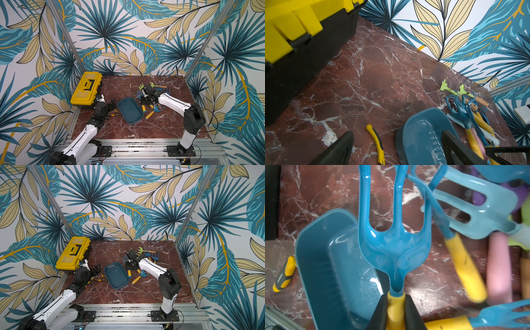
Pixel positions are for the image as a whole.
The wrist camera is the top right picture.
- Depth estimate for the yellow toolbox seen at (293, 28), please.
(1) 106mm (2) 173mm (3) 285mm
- (1)
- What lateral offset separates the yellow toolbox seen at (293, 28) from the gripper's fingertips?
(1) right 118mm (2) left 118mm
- (2)
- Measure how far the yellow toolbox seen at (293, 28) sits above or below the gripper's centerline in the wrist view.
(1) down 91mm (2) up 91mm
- (2)
